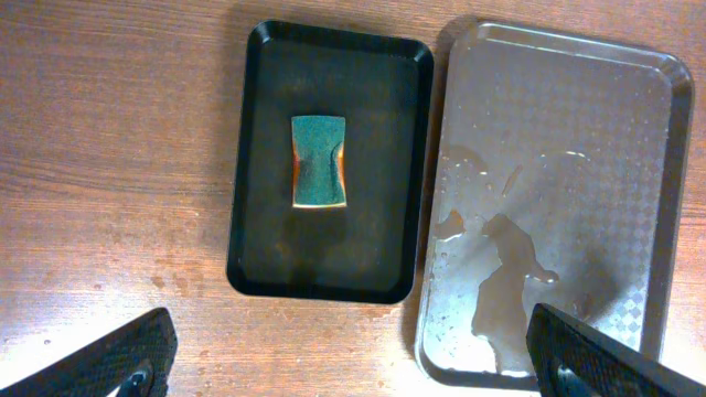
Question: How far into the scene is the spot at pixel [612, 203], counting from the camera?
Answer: Around 43.3 cm.

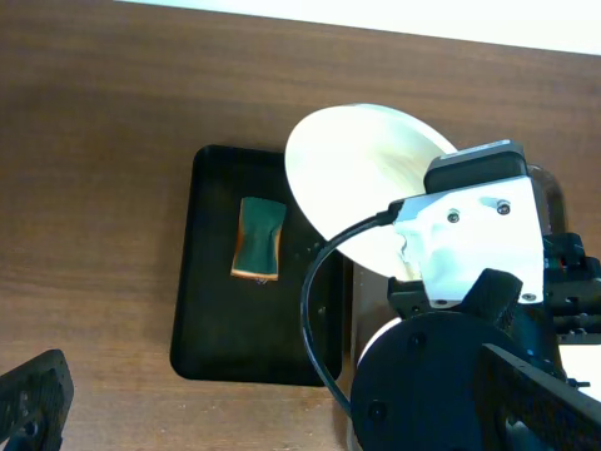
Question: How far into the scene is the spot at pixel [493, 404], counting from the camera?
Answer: Around 8.9 cm.

